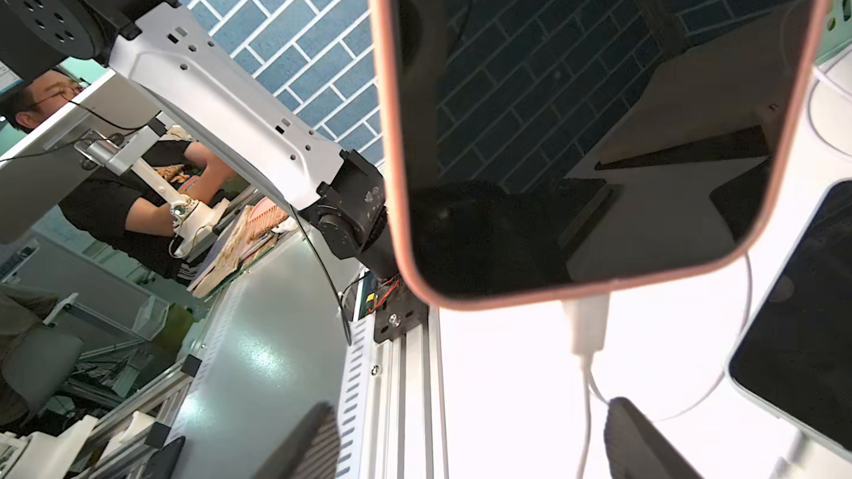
**Question:** How far does the hand have to reach forward to get level with the phone seen at (848, 346)? [centimeters]
**Answer:** 8.6 centimetres.

**Question:** sideways move needed to align with the phone seen at (848, 346)? [centimeters]
**Answer:** 19.9 centimetres to the right.

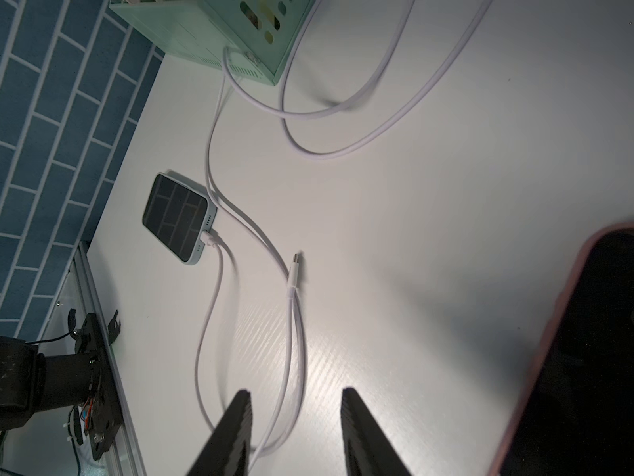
**Question:** How far does the hand have to reach forward to get level with the phone seen at (178, 214)? [centimeters]
**Answer:** 22.6 centimetres.

**Question:** sideways move needed to align with the phone seen at (178, 214)? [centimeters]
**Answer:** 12.7 centimetres to the left.

